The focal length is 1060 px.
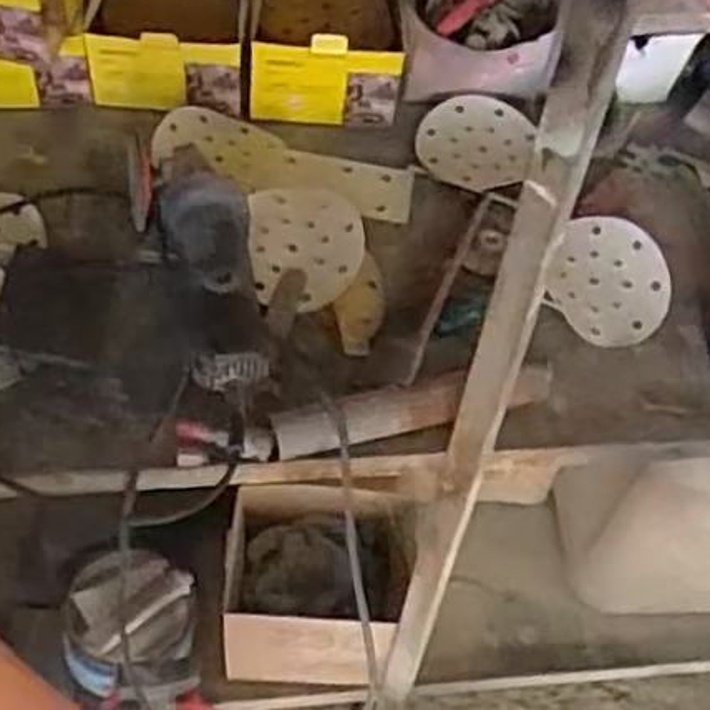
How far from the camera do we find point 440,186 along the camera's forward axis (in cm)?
109.6

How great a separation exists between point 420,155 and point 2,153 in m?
0.438

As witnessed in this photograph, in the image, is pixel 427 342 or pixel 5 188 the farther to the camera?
pixel 5 188

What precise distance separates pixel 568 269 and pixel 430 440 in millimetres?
254

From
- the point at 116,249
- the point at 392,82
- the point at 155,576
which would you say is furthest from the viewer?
the point at 155,576

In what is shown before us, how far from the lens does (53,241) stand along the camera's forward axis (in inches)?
39.71

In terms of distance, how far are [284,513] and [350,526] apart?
0.084 m

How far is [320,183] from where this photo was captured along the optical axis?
3.550 feet

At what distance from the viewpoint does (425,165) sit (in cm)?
112.0

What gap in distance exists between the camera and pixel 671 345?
3.303 ft

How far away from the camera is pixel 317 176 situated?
1094mm

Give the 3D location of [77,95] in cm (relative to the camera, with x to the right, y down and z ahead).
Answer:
(-29.6, -27.6, 110.7)

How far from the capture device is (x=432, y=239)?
1.061 meters

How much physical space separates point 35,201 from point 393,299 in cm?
37.0

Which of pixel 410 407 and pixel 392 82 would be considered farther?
pixel 392 82

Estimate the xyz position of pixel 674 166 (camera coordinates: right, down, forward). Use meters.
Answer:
(0.349, -0.206, 1.140)

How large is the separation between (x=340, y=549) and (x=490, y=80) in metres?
0.573

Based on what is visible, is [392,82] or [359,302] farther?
[392,82]

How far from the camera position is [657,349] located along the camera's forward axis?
1.006 m

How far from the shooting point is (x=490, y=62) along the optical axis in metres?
1.108

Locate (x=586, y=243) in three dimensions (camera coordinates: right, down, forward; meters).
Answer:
(0.231, -0.112, 1.045)

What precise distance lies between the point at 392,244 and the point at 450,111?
20.6 centimetres

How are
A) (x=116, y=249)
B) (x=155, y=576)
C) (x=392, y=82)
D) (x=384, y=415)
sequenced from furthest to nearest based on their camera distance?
(x=155, y=576) → (x=392, y=82) → (x=116, y=249) → (x=384, y=415)
